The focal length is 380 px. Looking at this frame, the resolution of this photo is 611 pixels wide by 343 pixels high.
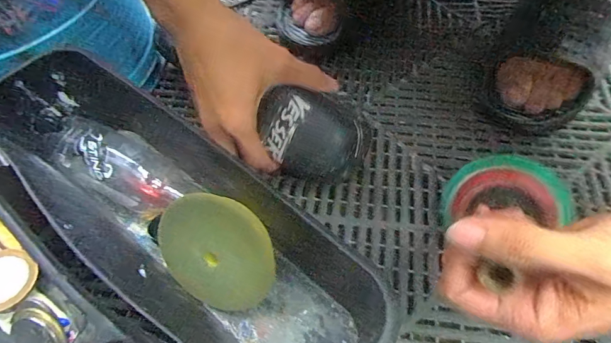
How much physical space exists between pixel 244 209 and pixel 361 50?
0.29 m

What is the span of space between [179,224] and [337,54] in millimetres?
288

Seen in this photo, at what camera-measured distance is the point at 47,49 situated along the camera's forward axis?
0.34 meters

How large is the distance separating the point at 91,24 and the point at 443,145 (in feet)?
1.20

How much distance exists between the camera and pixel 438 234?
13.85 inches

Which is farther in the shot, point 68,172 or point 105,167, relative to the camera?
point 68,172

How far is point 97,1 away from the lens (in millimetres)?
365

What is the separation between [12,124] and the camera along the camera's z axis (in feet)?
1.10

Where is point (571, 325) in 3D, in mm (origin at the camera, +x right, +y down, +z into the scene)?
(126, 73, 178)

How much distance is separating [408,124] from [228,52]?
22.0cm

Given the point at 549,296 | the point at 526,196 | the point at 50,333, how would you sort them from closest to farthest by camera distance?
the point at 50,333 < the point at 549,296 < the point at 526,196

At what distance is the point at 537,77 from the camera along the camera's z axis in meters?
0.39

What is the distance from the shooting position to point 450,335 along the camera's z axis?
31.1cm

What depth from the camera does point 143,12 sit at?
434 millimetres

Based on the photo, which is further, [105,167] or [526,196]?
[105,167]

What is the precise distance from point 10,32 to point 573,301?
43.3 centimetres

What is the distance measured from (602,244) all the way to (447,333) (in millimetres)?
182

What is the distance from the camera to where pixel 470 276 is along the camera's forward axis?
20.2cm

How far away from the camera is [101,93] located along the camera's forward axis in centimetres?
37.9

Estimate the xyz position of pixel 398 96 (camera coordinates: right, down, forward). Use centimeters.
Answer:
(10.8, -8.7, 44.3)

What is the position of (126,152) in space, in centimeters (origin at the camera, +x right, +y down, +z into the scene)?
(-18.0, -1.9, 38.8)

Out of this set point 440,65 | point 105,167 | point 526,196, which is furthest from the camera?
point 440,65
